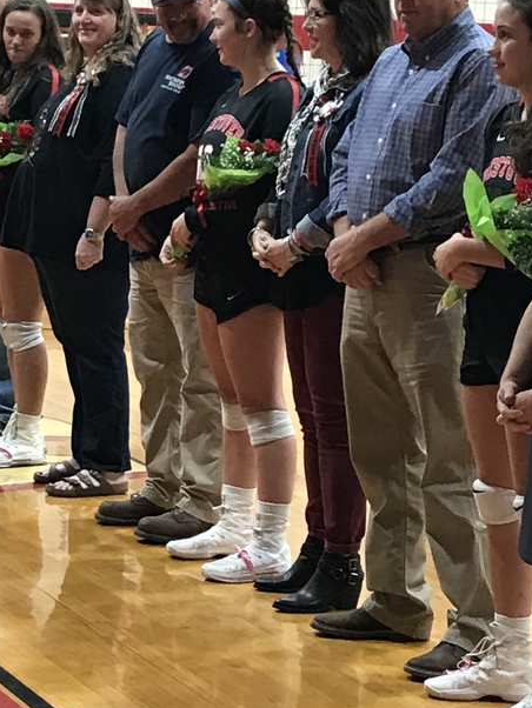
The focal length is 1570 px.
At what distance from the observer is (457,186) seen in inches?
137

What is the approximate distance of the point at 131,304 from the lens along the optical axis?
5.06 metres

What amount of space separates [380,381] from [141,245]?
1.23 meters

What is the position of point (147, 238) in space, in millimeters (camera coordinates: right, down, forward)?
(-359, -352, 4759)

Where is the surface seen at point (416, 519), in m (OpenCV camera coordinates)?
(0.37, 0.41, 3.90)

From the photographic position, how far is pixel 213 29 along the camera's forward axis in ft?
14.9

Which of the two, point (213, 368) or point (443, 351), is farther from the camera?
point (213, 368)

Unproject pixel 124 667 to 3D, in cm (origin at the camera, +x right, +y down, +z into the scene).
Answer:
(-33, 73, 366)

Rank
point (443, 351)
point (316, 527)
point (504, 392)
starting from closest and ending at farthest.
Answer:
point (504, 392) < point (443, 351) < point (316, 527)

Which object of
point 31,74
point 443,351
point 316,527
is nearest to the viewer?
point 443,351

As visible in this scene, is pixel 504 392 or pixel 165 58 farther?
pixel 165 58

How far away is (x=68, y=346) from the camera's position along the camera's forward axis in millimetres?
5224

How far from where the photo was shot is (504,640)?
353cm

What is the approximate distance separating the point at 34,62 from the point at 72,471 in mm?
1431

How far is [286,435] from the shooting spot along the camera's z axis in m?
4.32

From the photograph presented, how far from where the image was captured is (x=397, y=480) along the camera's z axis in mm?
3895

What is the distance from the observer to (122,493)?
532 cm

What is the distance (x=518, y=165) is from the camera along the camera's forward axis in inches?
126

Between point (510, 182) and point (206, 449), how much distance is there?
5.89 feet

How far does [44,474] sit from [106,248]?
2.73 ft

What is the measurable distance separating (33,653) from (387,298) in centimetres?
119

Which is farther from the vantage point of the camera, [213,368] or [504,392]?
[213,368]

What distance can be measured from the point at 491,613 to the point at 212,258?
126 centimetres
